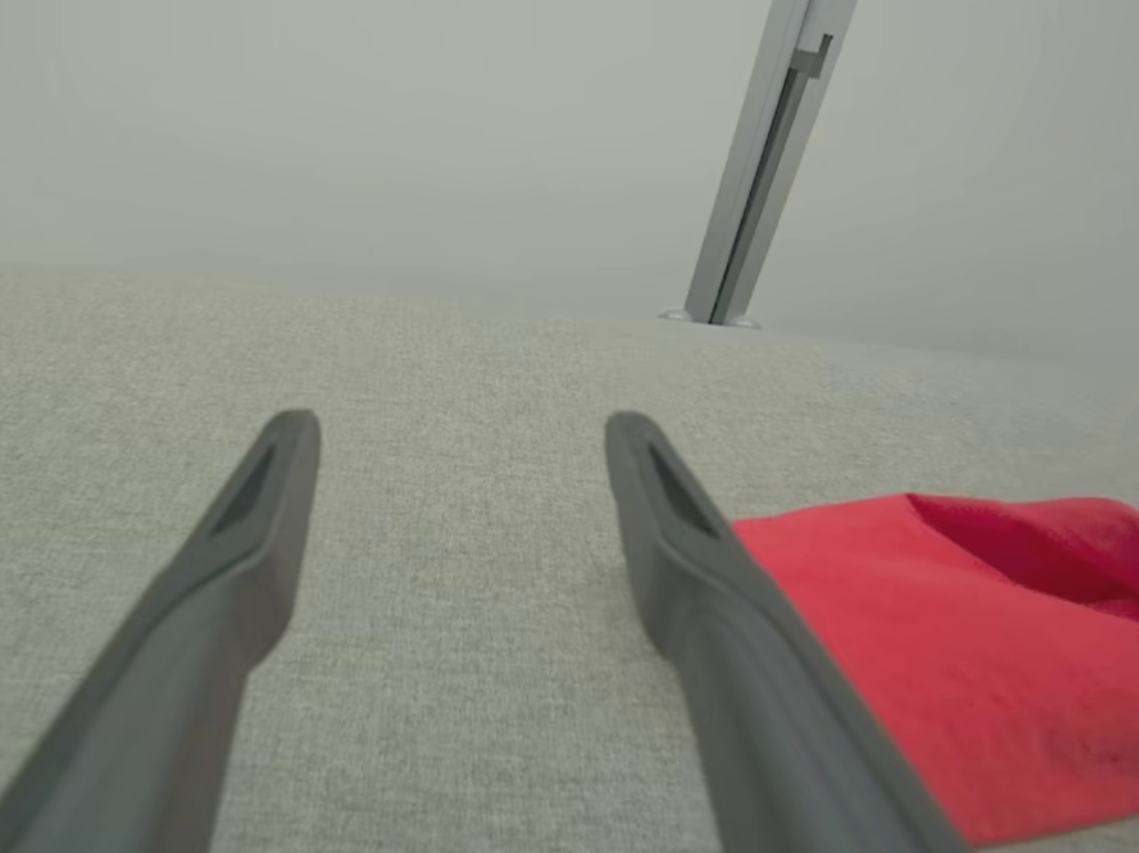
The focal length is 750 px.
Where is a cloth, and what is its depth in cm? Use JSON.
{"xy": [1078, 661], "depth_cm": 18.6}
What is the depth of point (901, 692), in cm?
18.6
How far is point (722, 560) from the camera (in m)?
0.077
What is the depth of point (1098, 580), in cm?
21.8
